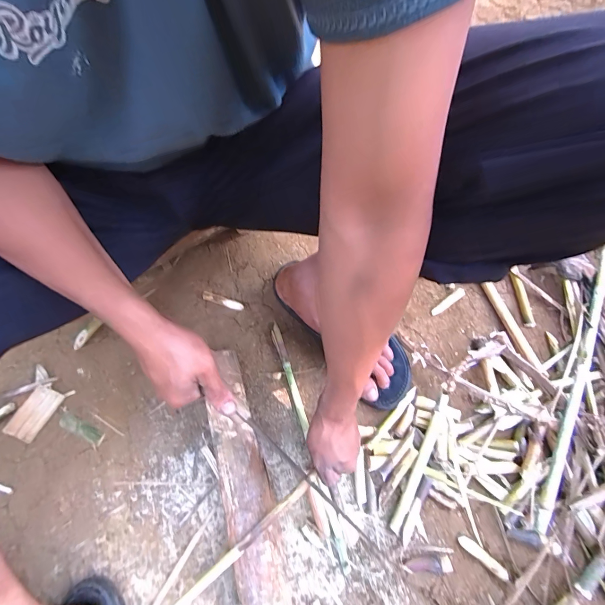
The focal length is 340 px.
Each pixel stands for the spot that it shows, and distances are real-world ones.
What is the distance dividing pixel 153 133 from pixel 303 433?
1.443ft

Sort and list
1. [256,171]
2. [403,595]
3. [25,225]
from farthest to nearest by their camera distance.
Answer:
[403,595] > [256,171] > [25,225]

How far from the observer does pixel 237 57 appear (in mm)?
210

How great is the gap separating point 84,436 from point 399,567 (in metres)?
0.50

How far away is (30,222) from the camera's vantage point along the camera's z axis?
0.29 m

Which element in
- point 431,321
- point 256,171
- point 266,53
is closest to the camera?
point 266,53

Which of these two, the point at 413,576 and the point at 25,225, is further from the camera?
the point at 413,576

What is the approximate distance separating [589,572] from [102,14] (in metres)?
0.71

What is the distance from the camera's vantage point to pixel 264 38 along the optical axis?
20.8 cm

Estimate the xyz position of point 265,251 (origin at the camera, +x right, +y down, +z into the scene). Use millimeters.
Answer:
(-68, -94, 640)

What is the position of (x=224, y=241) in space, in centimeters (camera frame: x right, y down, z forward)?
(-14.8, -11.5, 65.2)

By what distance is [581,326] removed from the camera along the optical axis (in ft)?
1.78

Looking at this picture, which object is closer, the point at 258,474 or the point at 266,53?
the point at 266,53

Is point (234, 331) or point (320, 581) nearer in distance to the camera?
point (320, 581)

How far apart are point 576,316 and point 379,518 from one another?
43.8 centimetres

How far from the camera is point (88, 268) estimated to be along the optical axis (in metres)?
0.31

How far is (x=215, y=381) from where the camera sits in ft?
1.17

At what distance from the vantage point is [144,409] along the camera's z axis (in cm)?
55.5

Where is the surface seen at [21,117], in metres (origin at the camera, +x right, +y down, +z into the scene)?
(-0.174, -0.114, 0.213)

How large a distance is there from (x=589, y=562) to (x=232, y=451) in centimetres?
49.0

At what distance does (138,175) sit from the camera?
346mm

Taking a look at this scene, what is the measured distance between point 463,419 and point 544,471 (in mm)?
117

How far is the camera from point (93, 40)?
7.16 inches
